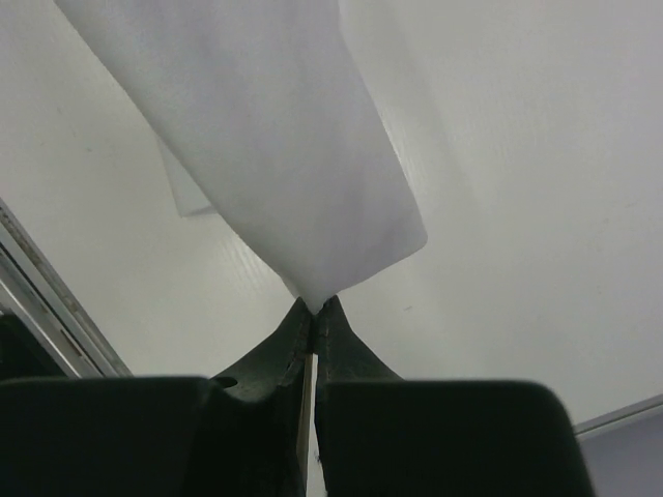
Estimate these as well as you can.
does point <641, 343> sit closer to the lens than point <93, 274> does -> no
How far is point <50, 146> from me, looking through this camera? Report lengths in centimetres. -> 28.3
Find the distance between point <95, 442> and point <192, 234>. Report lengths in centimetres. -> 29.5
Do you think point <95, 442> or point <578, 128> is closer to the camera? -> point <95, 442>
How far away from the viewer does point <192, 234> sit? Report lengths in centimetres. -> 31.0
